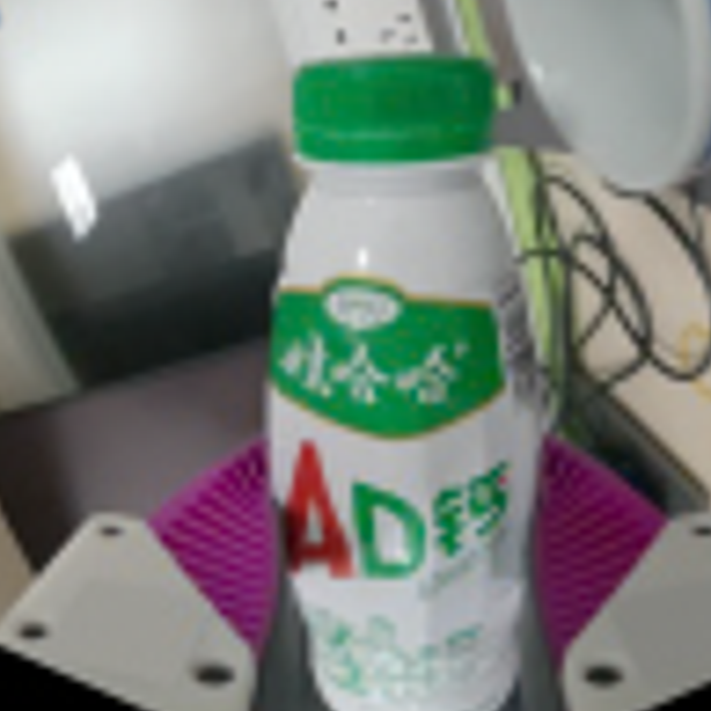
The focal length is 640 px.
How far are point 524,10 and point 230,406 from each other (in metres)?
0.336

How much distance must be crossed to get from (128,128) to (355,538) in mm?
384

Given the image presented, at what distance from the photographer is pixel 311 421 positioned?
106 mm

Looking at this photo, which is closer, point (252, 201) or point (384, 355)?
point (384, 355)

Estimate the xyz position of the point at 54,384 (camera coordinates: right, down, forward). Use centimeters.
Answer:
(-24.5, 3.8, 48.9)

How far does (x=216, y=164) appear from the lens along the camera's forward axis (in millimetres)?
430

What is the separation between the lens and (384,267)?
3.78 inches

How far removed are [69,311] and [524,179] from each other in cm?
35.9

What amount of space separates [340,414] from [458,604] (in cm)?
4.9

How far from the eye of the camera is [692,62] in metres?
0.081

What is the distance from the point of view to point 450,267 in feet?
0.318

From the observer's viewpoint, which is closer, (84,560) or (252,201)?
(84,560)

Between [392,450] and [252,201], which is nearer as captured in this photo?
[392,450]

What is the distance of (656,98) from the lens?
12.3cm

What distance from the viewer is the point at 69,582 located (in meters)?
0.088

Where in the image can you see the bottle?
(399, 421)

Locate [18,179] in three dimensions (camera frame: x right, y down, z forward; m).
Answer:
(-0.251, -0.112, 0.413)

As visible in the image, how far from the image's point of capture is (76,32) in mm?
369
